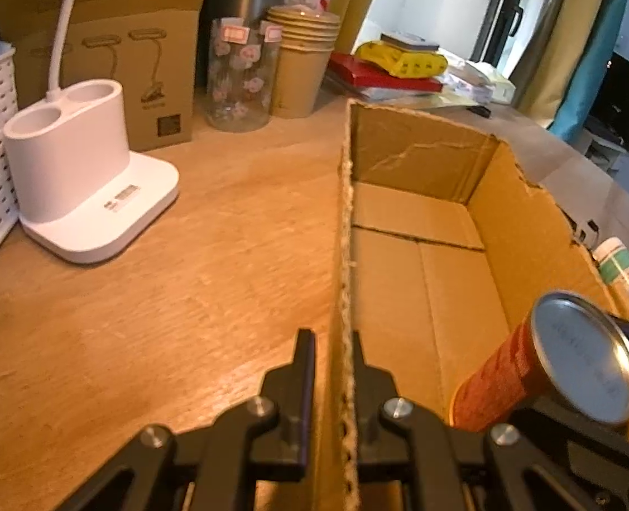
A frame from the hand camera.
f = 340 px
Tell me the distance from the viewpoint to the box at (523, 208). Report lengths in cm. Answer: roughly 18.8 centimeters
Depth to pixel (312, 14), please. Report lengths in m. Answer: roughly 0.263 meters
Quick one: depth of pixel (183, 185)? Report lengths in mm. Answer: roughly 231 millimeters
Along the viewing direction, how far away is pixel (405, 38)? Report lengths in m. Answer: roughly 0.405 meters
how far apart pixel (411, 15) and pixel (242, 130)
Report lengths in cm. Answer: roughly 246.8 centimeters
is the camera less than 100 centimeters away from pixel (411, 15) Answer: no
